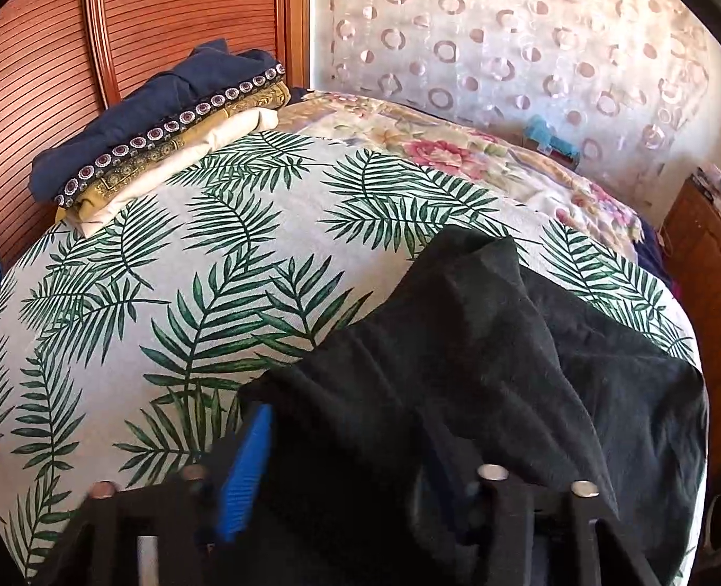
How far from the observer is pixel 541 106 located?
4.363 feet

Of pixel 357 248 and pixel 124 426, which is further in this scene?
pixel 357 248

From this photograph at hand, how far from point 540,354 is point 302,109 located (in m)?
1.12

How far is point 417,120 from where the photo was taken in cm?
106.2

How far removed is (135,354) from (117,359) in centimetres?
1.6

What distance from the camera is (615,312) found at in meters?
0.22

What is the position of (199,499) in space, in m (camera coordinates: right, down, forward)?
(-0.040, 0.051, 0.063)

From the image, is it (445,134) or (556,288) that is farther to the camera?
(445,134)

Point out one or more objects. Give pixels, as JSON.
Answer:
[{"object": "wooden wardrobe", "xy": [28, 72]}]

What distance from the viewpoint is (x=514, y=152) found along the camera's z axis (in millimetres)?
971

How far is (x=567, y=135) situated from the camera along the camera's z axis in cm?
134.8

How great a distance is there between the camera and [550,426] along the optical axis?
0.13 m

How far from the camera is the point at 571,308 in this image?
0.735 feet

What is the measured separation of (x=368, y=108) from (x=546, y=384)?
1.19m

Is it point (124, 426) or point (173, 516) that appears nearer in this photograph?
point (173, 516)

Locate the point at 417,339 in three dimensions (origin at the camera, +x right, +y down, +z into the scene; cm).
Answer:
(3.2, 2.5, 17.8)

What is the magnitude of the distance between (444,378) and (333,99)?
48.49 inches

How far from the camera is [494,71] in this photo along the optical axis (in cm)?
132.7
